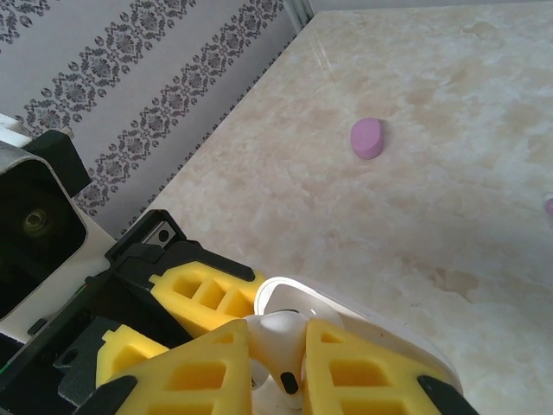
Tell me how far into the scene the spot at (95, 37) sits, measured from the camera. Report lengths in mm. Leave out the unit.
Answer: 555
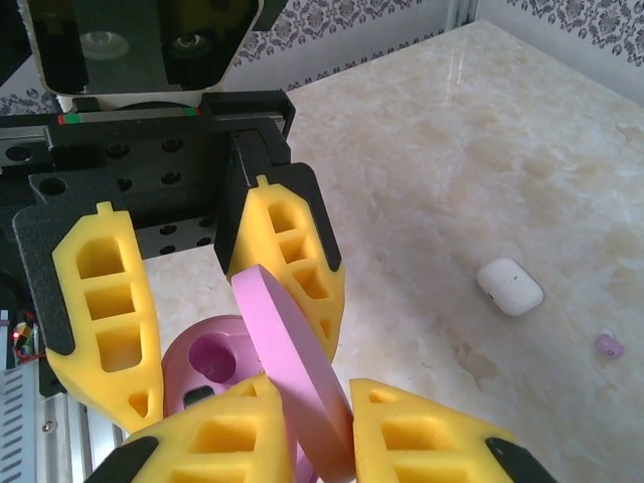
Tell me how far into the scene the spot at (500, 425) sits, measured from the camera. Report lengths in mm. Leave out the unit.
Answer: 332
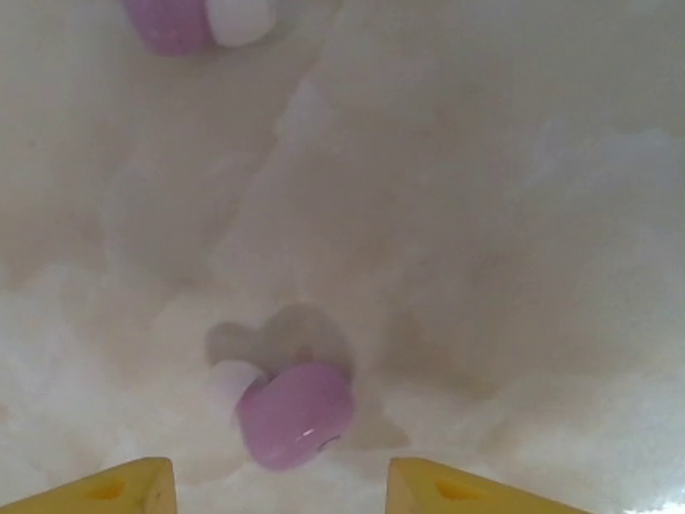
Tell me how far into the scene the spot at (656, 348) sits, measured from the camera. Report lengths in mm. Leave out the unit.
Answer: 99
